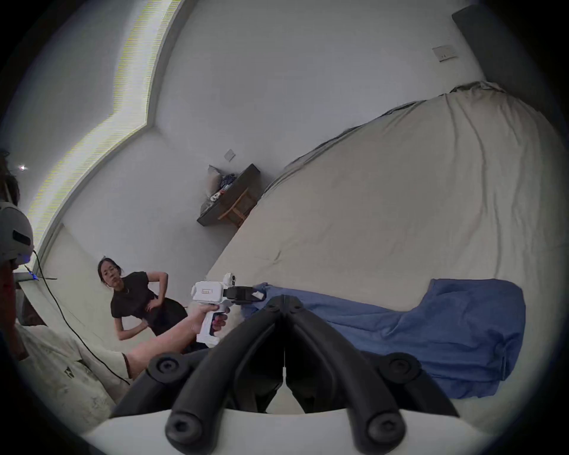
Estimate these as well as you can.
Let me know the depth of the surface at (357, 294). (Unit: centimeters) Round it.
I'd say 31 cm.
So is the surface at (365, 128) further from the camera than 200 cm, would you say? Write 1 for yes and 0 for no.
0
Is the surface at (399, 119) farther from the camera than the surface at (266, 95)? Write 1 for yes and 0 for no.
0
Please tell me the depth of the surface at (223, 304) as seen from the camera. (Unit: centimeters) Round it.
Somewhere near 43 cm.
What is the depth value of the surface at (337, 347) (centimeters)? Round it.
Roughly 6 cm.
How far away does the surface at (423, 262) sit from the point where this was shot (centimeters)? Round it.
It's 24 cm away.
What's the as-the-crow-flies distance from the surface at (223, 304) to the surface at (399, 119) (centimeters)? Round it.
They're about 119 cm apart.
